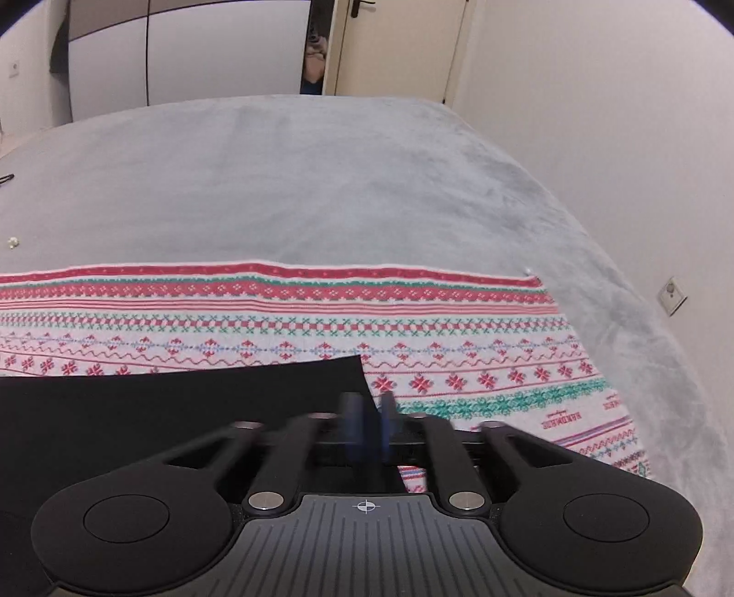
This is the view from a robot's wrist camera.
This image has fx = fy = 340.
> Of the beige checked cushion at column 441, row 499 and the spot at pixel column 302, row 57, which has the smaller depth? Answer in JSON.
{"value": null}
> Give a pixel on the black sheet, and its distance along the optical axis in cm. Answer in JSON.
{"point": [161, 404], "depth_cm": 19}
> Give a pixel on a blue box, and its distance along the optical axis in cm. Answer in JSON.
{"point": null, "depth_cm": null}
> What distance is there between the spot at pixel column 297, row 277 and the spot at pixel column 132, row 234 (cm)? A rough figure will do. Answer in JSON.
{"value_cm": 22}
